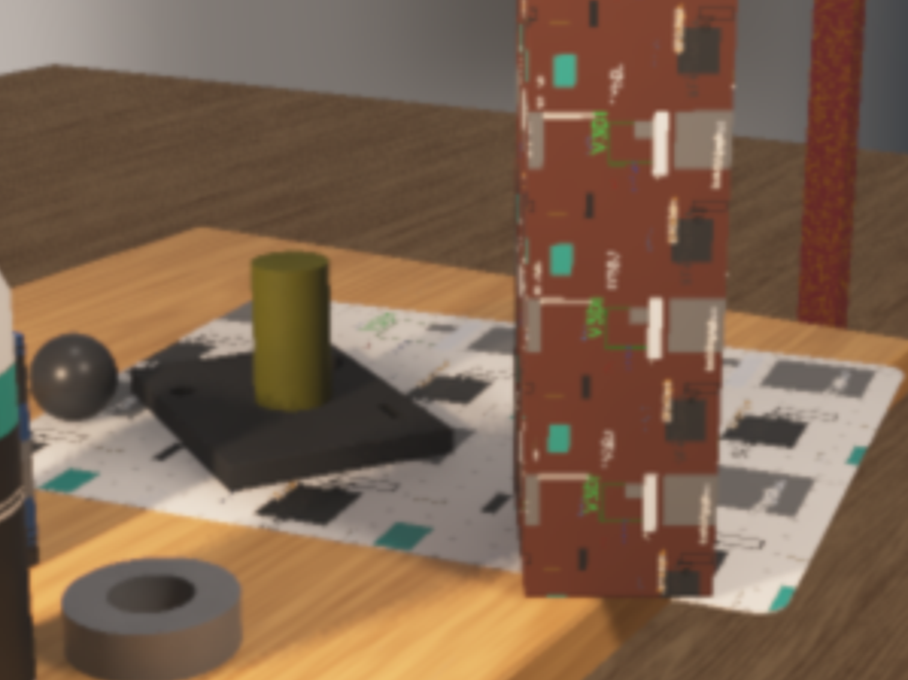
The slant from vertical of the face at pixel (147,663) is 0°.
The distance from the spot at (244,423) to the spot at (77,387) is 3.3 inches.
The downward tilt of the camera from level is 18°.
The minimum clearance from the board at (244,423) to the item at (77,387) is 0.6 inches.
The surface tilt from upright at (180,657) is 0°.
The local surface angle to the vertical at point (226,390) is 90°.
